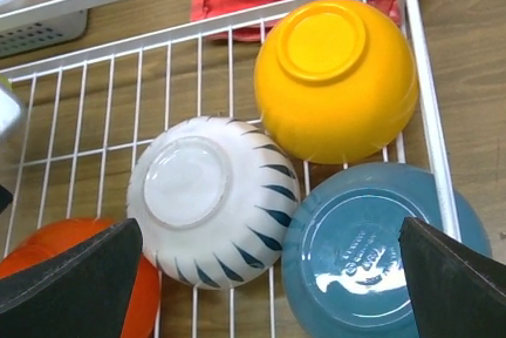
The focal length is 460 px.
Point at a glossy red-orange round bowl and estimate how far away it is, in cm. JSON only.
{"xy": [57, 237], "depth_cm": 28.8}
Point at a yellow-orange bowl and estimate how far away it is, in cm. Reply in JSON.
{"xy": [336, 85], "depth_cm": 25.9}
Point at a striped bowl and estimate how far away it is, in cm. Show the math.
Position in the image: (214, 188)
Endpoints: (181, 282), (239, 120)
Size in the image = sqrt((239 - 181)^2 + (282 - 120)^2) = 172 px
Real size: about 10.2 cm
Depth = focal length * real size / size in the image = 460 * 10.2 / 172 = 27.3 cm
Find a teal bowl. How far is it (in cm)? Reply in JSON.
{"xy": [344, 279], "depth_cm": 22.8}
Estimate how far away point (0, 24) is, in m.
0.34
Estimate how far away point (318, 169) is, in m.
0.34
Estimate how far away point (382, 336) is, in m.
0.22
